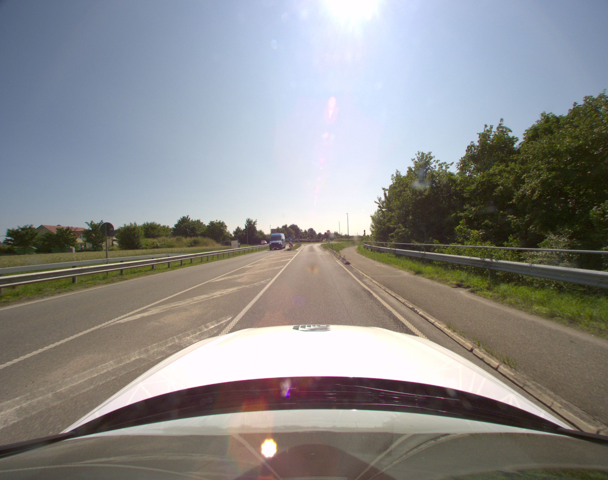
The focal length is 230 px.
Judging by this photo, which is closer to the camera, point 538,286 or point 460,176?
point 538,286

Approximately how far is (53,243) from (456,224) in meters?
88.4

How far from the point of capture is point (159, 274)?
35.6 ft

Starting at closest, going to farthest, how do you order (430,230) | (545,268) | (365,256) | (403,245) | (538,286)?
(545,268), (538,286), (430,230), (403,245), (365,256)

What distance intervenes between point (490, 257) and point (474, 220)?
19.3ft

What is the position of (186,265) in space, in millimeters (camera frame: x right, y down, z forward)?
(-7900, 1718, 14803)

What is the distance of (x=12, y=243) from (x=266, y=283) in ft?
288

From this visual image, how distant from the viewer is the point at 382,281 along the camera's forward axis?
7.76 m

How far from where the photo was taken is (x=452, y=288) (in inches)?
258

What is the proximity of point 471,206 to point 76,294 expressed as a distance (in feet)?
54.7

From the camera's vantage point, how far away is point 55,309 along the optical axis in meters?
5.27

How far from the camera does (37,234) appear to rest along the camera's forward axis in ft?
194

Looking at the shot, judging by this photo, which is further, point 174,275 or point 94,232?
point 94,232

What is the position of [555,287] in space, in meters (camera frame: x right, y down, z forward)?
(6.03, 1.17, 5.55)

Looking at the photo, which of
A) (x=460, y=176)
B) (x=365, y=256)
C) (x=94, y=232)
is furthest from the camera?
(x=94, y=232)

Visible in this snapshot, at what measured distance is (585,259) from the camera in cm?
572

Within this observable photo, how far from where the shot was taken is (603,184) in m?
6.26

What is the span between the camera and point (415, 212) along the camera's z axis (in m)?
17.4

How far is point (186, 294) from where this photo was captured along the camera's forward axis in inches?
258

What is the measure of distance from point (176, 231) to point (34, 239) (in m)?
33.3

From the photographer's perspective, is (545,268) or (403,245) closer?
(545,268)

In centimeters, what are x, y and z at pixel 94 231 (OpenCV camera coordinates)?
(-6065, -199, 6460)

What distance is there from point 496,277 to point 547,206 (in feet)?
8.62
